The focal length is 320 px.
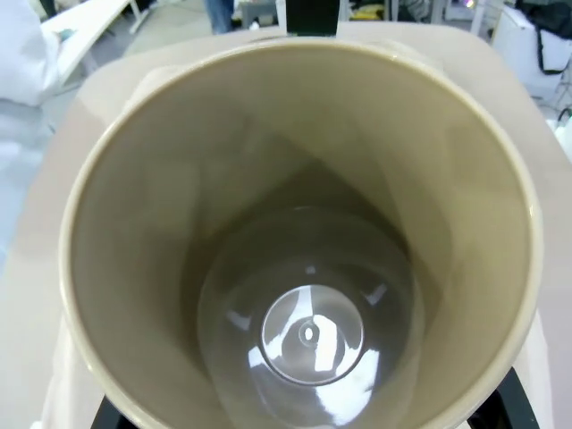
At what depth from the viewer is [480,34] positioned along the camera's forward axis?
6.197ft

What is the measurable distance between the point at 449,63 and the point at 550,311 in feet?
1.014

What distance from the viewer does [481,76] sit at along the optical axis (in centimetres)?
32.0

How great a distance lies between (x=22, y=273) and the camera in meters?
0.246

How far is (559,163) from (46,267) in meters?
0.515

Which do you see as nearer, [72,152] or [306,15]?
[306,15]

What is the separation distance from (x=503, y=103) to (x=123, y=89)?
47.9cm

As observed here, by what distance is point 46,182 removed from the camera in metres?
0.308

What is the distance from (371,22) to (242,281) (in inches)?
16.93

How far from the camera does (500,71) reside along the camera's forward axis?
1.066ft

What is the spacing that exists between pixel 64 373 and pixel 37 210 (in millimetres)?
192

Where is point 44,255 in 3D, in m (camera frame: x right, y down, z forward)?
(-0.236, 0.035, 0.255)

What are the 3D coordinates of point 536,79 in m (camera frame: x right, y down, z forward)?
(1.540, -0.857, 1.425)

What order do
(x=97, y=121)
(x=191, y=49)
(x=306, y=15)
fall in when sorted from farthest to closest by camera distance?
(x=191, y=49) > (x=97, y=121) > (x=306, y=15)

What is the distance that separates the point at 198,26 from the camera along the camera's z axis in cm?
235.2

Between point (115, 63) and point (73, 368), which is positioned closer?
point (73, 368)

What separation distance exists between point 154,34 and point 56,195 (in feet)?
9.407

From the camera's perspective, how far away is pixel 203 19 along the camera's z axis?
7.999 ft

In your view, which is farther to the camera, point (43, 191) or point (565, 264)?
point (43, 191)

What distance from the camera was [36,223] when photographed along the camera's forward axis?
0.910 ft

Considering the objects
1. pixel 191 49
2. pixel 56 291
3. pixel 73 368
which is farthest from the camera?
pixel 191 49

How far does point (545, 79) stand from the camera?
4.547 feet

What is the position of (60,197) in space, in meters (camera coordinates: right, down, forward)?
(-0.243, -0.024, 0.292)
